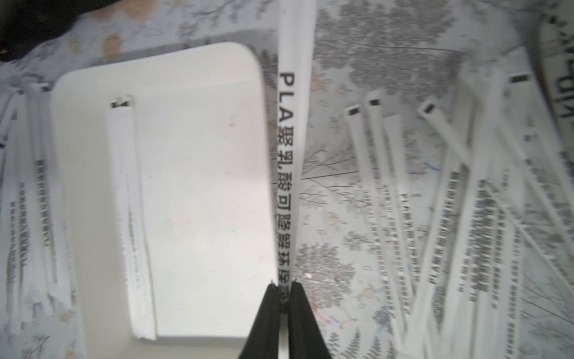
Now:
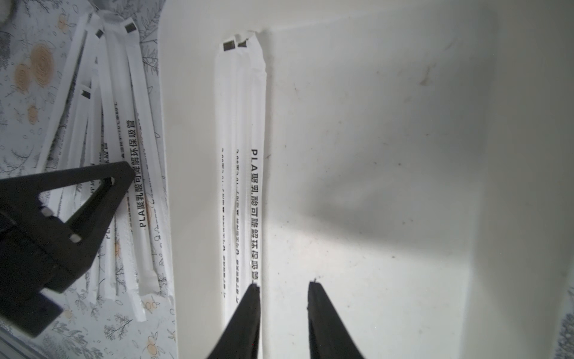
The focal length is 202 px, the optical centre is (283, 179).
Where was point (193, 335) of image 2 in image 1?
[97, 318]
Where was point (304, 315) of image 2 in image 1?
[187, 286]
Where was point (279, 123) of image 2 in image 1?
[154, 154]
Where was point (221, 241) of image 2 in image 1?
[121, 244]
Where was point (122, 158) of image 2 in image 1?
[32, 192]
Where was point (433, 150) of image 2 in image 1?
[242, 162]
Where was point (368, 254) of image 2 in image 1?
[219, 232]
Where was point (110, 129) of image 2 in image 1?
[21, 169]
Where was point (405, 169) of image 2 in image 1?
[230, 175]
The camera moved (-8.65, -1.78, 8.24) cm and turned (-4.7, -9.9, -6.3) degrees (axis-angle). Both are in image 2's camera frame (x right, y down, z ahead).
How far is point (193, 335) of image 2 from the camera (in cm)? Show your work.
Same point in image 1: (97, 318)
Lens distortion: small, but non-square pixels can throw off triangulation
Estimated depth: about 14.6 cm
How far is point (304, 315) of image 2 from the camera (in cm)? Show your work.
Same point in image 1: (187, 286)
Lens distortion: small, but non-square pixels can throw off triangulation
Estimated depth: about 14.7 cm
